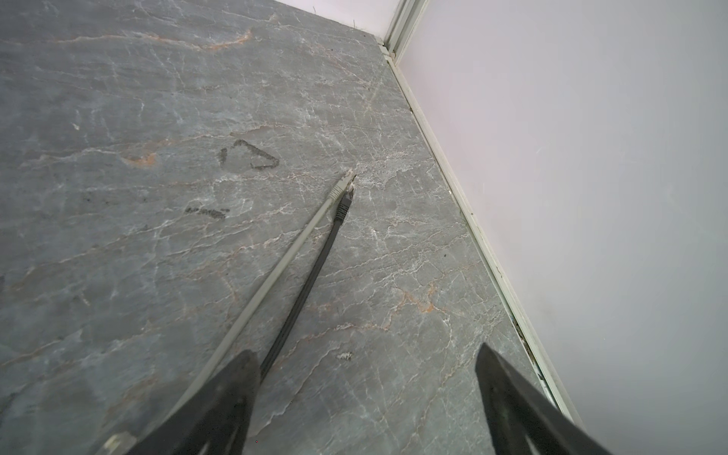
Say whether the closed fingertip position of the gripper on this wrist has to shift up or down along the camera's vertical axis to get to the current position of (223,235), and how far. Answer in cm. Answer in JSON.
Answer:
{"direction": "up", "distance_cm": 3.9}

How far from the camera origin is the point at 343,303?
202 mm

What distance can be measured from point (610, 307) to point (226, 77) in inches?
17.84

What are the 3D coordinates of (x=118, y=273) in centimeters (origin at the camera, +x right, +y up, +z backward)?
(-15.1, -3.1, -15.4)

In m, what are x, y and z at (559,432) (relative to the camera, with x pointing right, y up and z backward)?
(0.045, -0.047, -0.060)

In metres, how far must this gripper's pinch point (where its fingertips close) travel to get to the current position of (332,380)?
0.098

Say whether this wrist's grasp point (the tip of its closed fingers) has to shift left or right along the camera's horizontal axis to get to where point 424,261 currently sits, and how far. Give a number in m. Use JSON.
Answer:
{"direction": "right", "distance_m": 0.058}

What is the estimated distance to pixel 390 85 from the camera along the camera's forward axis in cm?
39.6

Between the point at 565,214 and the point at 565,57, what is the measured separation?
0.531ft

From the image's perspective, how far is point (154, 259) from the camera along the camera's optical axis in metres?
0.165

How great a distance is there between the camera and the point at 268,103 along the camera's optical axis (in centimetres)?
27.5

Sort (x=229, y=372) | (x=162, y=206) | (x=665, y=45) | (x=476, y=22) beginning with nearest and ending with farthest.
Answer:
(x=229, y=372) → (x=162, y=206) → (x=665, y=45) → (x=476, y=22)

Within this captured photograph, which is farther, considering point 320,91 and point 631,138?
point 320,91

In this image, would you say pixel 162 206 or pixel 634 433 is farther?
pixel 634 433

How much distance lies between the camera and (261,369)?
157 millimetres

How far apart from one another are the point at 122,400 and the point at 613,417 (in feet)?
1.335

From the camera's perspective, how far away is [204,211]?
0.632ft

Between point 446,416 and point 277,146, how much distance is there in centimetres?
26.0

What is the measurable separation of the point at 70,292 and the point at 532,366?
0.351 m

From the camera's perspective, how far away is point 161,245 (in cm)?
17.0

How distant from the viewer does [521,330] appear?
287 millimetres

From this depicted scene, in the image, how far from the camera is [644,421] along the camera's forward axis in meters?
0.238

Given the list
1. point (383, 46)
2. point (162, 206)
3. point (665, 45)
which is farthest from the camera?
point (383, 46)

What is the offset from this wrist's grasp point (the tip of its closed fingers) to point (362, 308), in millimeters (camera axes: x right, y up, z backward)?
(-4, -17, -113)

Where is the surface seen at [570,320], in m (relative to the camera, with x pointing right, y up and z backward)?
(0.228, -0.109, -0.289)

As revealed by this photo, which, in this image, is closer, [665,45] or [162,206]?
[162,206]

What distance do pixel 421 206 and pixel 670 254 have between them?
0.723 ft
